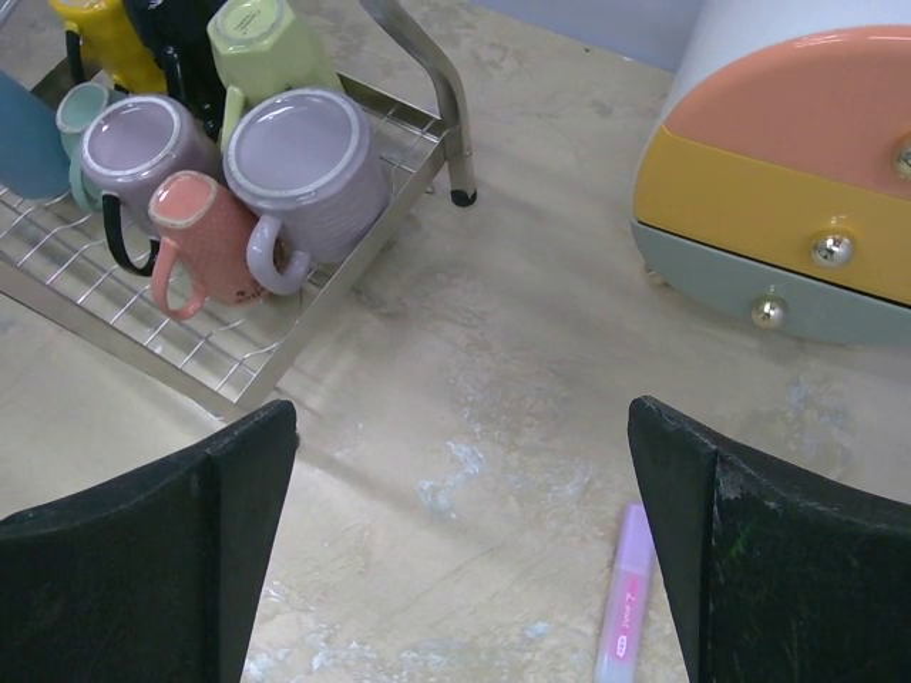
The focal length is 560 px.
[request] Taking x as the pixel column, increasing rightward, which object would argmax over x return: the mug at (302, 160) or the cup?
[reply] the mug
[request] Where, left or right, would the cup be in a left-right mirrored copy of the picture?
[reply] right
